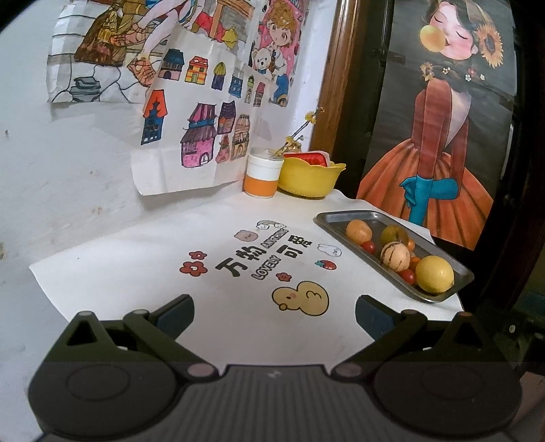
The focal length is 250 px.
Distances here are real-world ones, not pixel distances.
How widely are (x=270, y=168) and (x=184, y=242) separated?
302 millimetres

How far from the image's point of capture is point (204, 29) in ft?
0.955

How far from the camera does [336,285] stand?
12.01 inches

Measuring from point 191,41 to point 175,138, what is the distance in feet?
0.521

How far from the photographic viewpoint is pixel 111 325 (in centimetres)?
7.8

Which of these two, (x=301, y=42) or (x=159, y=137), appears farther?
(x=301, y=42)

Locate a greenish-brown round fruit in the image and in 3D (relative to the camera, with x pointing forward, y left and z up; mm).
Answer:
[394, 235], at (385, -197, 3)

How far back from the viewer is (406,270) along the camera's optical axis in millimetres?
336

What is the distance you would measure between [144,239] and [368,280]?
1.011 feet

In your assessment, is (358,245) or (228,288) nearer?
(228,288)

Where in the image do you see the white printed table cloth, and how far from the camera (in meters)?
(143, 252), 0.278 meters

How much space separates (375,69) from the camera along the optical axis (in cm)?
77.1

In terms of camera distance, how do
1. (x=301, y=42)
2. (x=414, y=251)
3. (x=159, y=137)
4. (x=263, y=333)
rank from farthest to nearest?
(x=301, y=42) → (x=414, y=251) → (x=159, y=137) → (x=263, y=333)

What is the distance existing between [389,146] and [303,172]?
0.505 meters

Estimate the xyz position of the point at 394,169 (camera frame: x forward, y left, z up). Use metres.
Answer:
(0.889, -0.471, 0.267)

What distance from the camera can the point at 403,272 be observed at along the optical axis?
0.336 metres

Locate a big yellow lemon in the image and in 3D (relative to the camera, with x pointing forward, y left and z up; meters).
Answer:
[434,274], at (0.300, -0.223, -0.052)

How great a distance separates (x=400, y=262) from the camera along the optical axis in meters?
0.339

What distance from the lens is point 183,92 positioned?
12.49 inches

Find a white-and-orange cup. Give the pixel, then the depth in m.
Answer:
(262, 177), 0.559 m

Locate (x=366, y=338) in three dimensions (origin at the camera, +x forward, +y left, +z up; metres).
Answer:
(0.221, -0.089, -0.100)

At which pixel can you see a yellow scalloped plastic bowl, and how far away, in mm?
(310,179), 605 mm

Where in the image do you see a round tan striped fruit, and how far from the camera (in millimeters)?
(395, 256), 343 millimeters
